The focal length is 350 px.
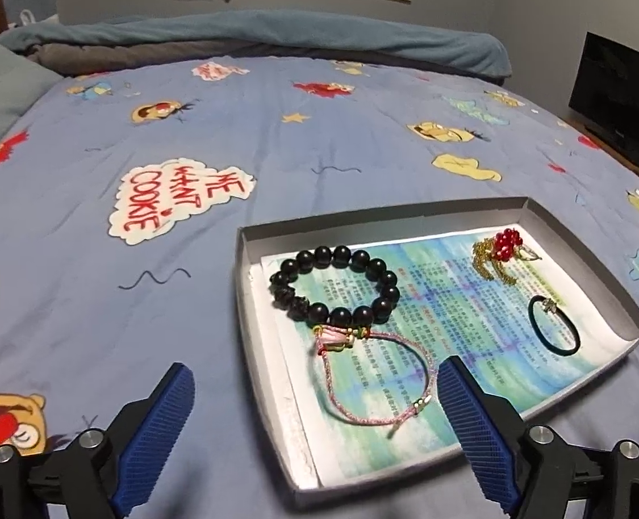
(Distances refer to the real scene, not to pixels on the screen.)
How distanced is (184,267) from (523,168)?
50.1 centimetres

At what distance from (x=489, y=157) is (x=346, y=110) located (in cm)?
25.8

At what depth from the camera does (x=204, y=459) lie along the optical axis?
0.15m

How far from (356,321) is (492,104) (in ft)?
2.71

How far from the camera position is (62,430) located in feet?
0.48

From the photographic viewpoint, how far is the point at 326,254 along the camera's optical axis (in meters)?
0.27

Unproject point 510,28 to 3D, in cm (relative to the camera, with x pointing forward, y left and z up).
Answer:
(173.4, -130.0, 158.7)

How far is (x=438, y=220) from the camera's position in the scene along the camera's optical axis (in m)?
0.30

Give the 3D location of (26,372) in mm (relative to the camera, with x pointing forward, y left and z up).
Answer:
(168, 201, -75)

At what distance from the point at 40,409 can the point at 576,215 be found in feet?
1.93

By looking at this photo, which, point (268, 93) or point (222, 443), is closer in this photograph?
point (222, 443)

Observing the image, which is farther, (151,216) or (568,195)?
(568,195)

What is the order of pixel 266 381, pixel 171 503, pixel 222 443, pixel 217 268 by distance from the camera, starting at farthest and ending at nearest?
pixel 217 268, pixel 266 381, pixel 222 443, pixel 171 503

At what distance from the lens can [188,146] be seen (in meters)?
0.42

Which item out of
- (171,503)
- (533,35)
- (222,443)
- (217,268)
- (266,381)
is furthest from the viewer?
(533,35)

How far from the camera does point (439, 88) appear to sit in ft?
2.61

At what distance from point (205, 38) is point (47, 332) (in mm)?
992

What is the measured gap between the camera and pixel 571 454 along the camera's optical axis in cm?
5.6

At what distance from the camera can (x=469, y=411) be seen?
0.09 meters

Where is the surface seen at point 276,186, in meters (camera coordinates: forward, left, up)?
(0.358, 0.044, 0.076)

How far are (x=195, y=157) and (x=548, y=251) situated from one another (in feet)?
1.36

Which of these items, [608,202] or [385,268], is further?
[608,202]

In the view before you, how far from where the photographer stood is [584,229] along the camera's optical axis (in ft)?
1.16
